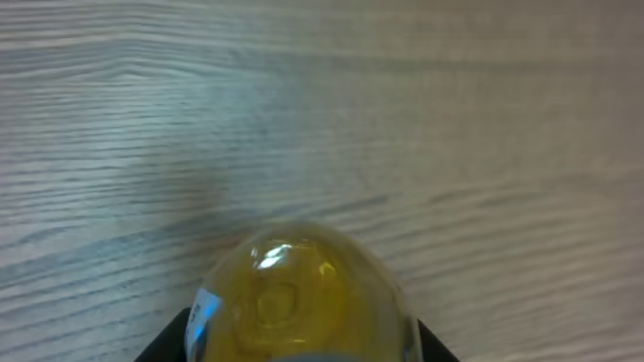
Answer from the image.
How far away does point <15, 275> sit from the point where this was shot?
around 22.8 cm
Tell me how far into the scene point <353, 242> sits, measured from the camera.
around 27.8 cm
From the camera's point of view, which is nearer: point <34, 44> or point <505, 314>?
point <34, 44>
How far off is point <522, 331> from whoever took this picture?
around 31.4 cm
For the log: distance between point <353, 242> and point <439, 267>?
around 6.3 cm
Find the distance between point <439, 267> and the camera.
around 29.5 cm
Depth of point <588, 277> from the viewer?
around 32.8 cm
